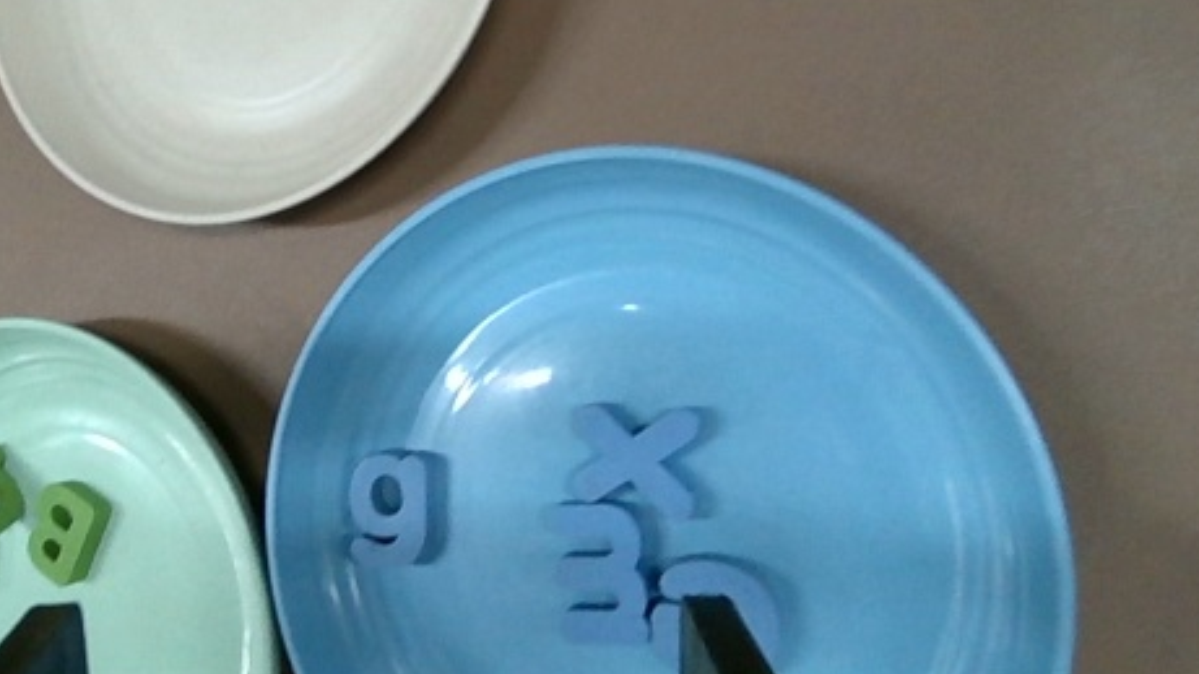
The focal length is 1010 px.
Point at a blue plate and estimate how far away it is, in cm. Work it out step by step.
Position in the image: (630, 378)
Endpoints: (270, 572), (1037, 428)
Size in the image = √((1037 - 270)² + (572 - 428)²) = 780 px
Real size ≈ 19.7 cm
Distance from the camera = focal length × real size / size in the image = 1010 × 19.7 / 780 = 25.5 cm
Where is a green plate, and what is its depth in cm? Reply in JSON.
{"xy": [183, 657], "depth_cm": 32.8}
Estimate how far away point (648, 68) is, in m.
0.27
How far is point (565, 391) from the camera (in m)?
0.27
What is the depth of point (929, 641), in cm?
22.6
